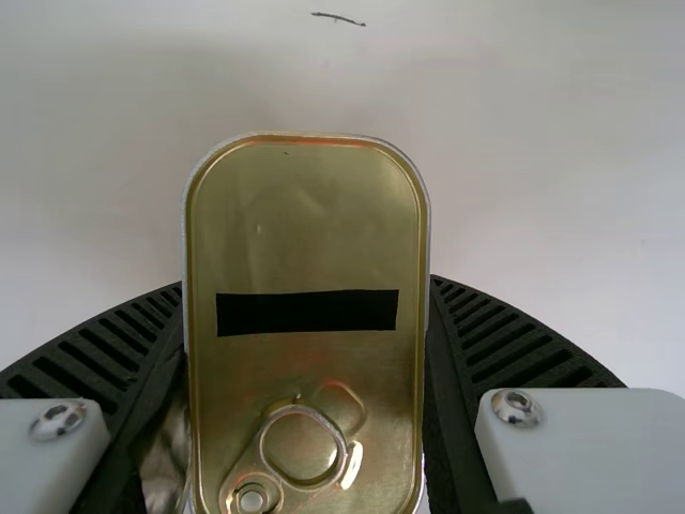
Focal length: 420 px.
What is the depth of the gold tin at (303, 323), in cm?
9.9
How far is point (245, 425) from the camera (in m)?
0.096
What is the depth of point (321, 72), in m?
0.175
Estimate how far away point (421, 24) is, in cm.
18.0
